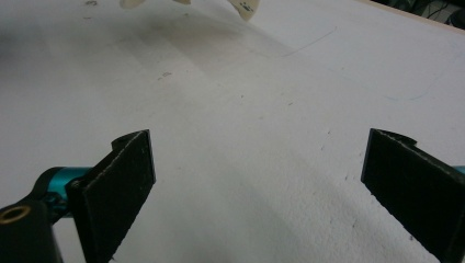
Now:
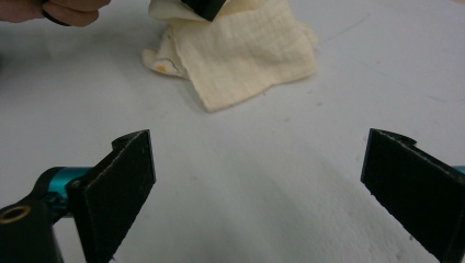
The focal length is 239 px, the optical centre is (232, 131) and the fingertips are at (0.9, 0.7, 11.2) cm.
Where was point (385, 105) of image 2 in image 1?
[348, 104]
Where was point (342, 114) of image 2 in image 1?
[311, 112]
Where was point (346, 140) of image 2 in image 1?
[313, 134]
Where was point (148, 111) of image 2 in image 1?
[137, 112]
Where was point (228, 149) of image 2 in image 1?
[209, 143]
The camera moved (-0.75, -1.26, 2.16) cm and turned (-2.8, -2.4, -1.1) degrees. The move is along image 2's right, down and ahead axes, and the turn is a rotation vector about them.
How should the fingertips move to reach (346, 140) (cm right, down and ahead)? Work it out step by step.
In image 1: (313, 134)
Lens distortion: small
Corrected for the turn = (313, 134) rotated by (2.8, 2.4, 1.1) degrees = (324, 124)
Disparity in x = 324 - 346 = -22 px
Pixels from centre = 324 - 232 = 92 px
Depth = (focal length * move right - pixels from centre * move ahead) / disparity = (239 * (-0.75) - 92 * 2.16) / (-22) = (-179.25 - 198.72) / (-22) = -377.97 / (-22) = 17.2 cm
Right of the camera = (x - centre x) * depth / focal length = (346 - 232) * 17.2 / 239 = 8.2 cm
Down from the camera = (y - centre y) * depth / focal length = (140 - 131) * 17.2 / 239 = 0.6 cm
Offset = (right, down, depth) - fingertips = (8.2, 0.6, 17.2) - (0.9, 0.7, 11.2) = (7.3, -0.1, 6.0) cm
Between the fingers? no
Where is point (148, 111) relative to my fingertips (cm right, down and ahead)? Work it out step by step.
In image 1: (137, 112)
Lens distortion: small
Corrected for the turn = (137, 112) rotated by (2.8, 2.4, 1.1) degrees = (148, 99)
Disparity in y = 99 - 111 = -12 px
Pixels from centre = 99 - 131 = -32 px
Depth = (focal length * move down - pixels from centre * move ahead) / disparity = (239 * (-1.26) - (-32) * 2.16) / (-12) = (-301.14 - (-69.12)) / (-12) = -232.02 / (-12) = 19.3 cm
Right of the camera = (x - centre x) * depth / focal length = (148 - 232) * 19.3 / 239 = -6.8 cm
Down from the camera = (y - centre y) * depth / focal length = (111 - 131) * 19.3 / 239 = -1.6 cm
Offset = (right, down, depth) - fingertips = (-6.8, -1.6, 19.3) - (0.9, 0.7, 11.2) = (-7.7, -2.3, 8.1) cm
Between the fingers? no
